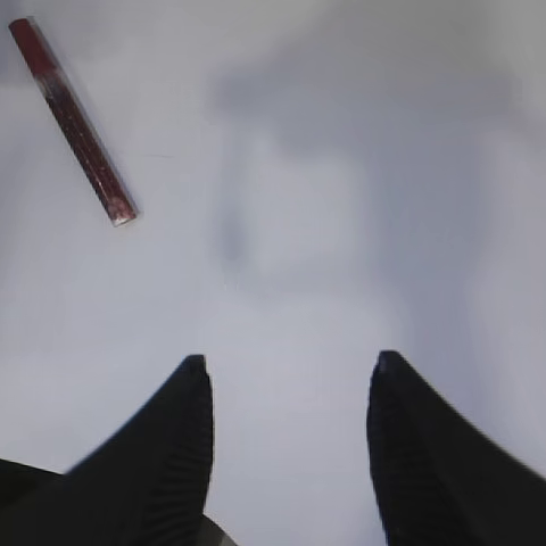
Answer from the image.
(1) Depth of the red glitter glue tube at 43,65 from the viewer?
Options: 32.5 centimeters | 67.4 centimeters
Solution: 32.5 centimeters
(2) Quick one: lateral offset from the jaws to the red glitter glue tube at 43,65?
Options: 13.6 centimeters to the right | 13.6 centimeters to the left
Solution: 13.6 centimeters to the left
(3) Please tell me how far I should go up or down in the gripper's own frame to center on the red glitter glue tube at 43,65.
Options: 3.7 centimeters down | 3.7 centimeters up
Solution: 3.7 centimeters up
